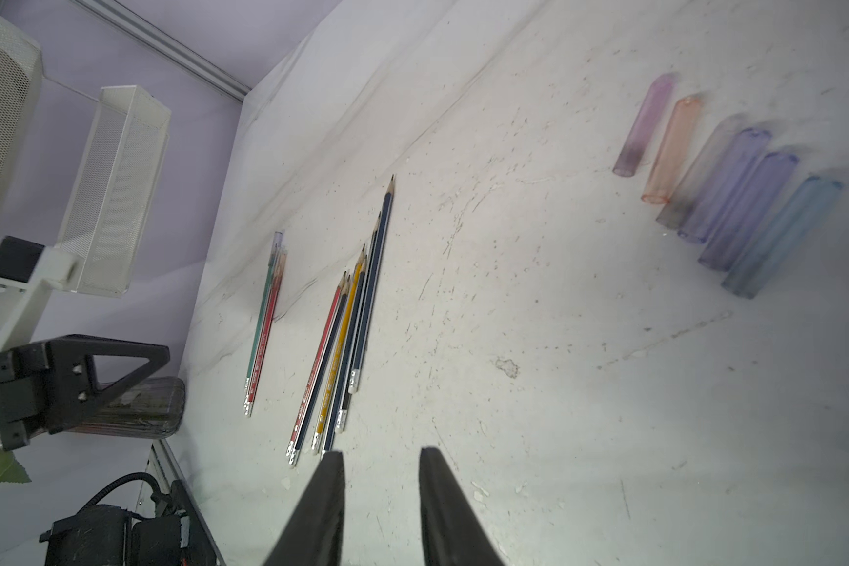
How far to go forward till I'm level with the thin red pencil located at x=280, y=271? 33.2 cm
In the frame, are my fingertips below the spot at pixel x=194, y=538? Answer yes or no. No
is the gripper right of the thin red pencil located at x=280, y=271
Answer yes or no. Yes
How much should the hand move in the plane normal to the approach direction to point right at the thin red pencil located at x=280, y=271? Left 13.2 cm, down 9.8 cm
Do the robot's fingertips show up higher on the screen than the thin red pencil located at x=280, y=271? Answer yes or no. No
